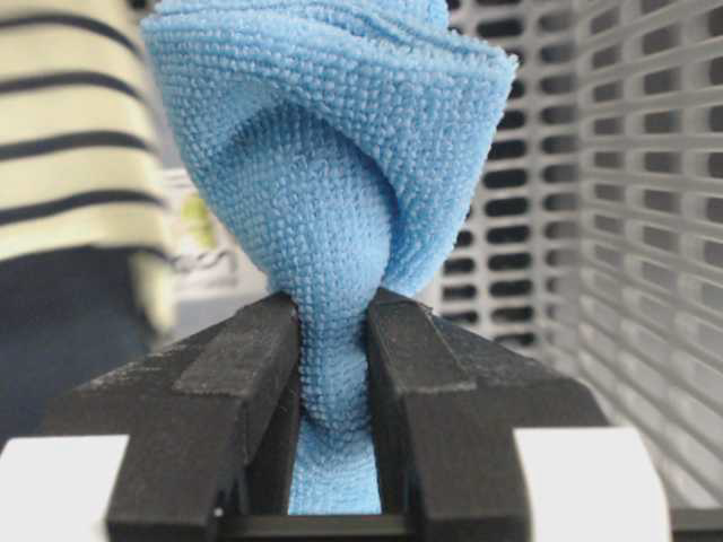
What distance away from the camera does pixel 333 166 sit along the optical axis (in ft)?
0.42

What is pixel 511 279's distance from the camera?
364mm

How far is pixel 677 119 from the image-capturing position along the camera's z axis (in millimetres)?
253

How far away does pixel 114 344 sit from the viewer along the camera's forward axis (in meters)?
0.27

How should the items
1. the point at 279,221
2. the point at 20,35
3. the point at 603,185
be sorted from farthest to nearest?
the point at 603,185, the point at 20,35, the point at 279,221

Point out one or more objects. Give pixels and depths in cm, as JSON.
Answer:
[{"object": "sky-blue cloth", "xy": [329, 169], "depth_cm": 12.9}, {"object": "slotted wall", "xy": [633, 225], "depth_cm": 29.0}]

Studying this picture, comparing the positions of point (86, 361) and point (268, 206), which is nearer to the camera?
point (268, 206)

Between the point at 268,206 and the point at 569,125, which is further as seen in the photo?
the point at 569,125

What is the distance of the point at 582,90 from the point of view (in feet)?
1.05

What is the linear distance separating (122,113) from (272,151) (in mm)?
131

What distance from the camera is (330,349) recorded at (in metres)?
0.14

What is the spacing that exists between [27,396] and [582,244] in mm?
248

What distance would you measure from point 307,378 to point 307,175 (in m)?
0.04

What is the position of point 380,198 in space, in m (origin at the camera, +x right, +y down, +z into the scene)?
(0.006, -0.013, 0.135)

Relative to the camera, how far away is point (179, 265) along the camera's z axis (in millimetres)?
280

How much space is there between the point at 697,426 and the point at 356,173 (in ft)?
0.64

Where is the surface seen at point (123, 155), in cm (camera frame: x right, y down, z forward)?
(-7.6, -3.8, 24.3)

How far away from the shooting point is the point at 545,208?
1.164 feet
